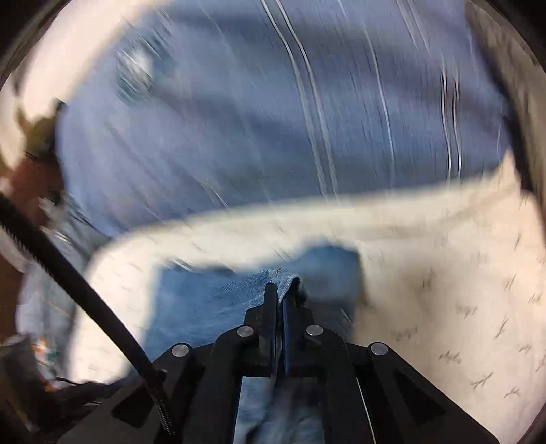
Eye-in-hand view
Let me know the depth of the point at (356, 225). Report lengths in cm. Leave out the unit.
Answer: 24.3
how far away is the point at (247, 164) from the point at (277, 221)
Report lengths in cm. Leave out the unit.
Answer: 10.4
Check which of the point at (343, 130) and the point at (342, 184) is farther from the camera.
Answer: point at (342, 184)
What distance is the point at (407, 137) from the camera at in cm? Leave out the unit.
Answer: 21.4
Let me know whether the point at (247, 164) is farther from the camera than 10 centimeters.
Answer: yep
